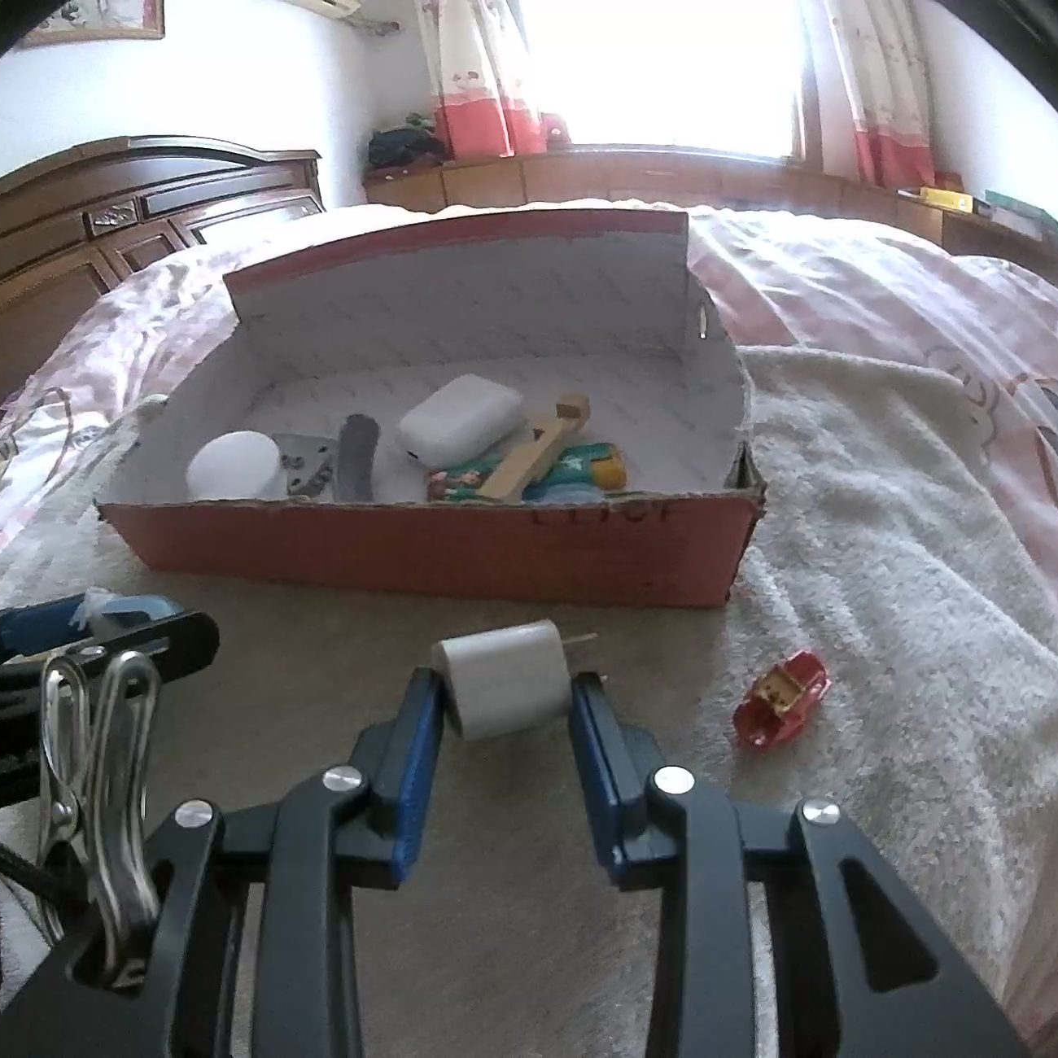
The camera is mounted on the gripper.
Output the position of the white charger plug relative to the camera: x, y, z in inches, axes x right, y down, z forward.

(0.1, 1.2, 4.4)

